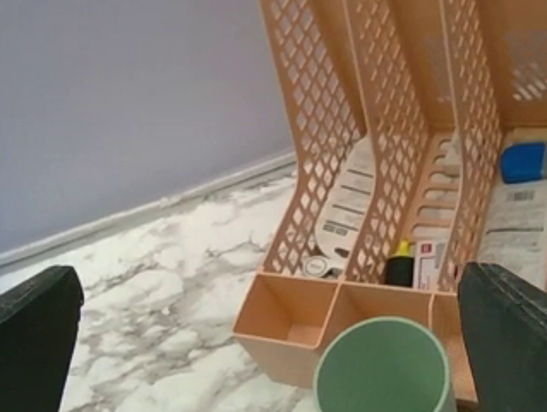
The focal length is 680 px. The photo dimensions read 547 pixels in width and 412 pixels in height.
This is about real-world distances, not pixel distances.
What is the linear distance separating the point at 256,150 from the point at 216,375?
294mm

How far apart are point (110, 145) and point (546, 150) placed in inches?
19.17

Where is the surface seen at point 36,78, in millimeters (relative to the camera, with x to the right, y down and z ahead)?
(-255, -138, 734)

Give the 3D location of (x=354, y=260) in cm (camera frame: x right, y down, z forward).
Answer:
(7.0, 4.6, 58.2)

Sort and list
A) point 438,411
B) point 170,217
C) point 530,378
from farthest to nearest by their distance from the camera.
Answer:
1. point 170,217
2. point 438,411
3. point 530,378

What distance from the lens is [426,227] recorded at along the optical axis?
2.205ft

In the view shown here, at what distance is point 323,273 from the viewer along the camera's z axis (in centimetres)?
65.3

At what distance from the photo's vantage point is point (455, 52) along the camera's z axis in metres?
0.536

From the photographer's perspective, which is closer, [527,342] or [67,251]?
[527,342]

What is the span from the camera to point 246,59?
0.743 m

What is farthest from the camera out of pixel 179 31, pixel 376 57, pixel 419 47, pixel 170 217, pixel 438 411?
pixel 170 217

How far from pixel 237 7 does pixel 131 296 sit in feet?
1.110

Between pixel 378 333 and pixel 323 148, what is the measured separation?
281 millimetres

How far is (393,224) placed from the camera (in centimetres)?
65.5

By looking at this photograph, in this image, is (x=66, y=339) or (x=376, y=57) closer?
(x=66, y=339)

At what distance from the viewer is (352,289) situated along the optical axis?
1.828ft

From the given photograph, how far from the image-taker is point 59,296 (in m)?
0.136

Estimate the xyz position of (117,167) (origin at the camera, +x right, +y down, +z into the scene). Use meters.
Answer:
(-0.190, -0.048, 0.833)

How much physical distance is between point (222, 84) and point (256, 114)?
0.058 meters

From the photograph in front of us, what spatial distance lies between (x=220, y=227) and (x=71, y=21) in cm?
27.6

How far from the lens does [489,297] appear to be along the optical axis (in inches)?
4.94

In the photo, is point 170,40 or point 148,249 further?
point 148,249

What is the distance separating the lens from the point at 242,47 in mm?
732
